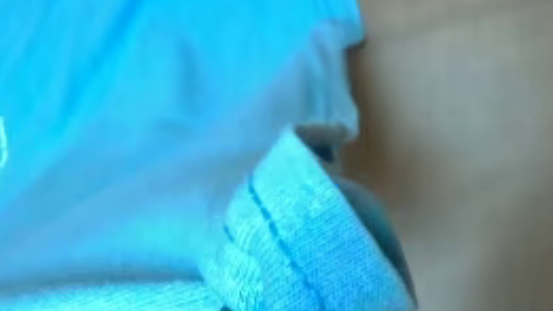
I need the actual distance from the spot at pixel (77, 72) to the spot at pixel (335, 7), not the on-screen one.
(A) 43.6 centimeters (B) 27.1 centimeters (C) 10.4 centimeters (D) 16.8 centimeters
(D) 16.8 centimeters
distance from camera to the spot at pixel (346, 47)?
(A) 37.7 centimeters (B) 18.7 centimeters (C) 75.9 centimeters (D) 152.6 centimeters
(A) 37.7 centimeters
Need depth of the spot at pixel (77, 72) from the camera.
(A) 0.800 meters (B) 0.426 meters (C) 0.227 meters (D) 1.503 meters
(B) 0.426 meters
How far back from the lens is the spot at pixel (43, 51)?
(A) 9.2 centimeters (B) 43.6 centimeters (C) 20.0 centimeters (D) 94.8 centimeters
(B) 43.6 centimeters
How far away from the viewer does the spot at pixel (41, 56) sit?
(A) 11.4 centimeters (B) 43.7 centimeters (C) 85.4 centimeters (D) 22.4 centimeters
(B) 43.7 centimeters
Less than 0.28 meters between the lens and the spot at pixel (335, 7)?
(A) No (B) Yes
(A) No
